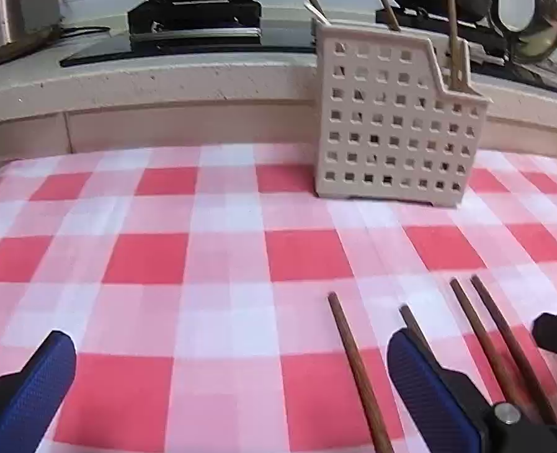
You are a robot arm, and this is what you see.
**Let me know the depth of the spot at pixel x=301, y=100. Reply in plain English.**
The spot at pixel x=301, y=100 has a depth from the camera of 38.9 cm.

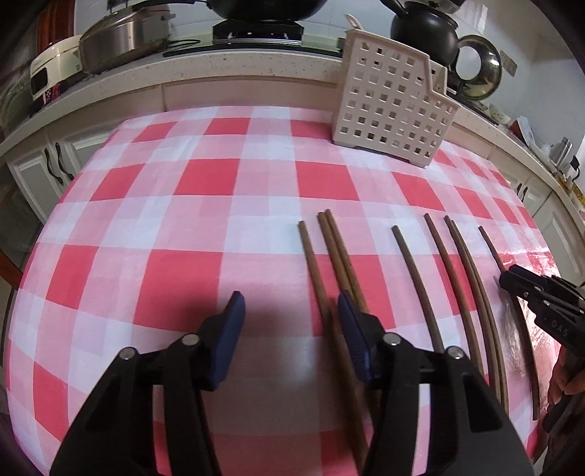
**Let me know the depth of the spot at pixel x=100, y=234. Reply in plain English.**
The spot at pixel x=100, y=234 has a depth from the camera of 14.4 cm.

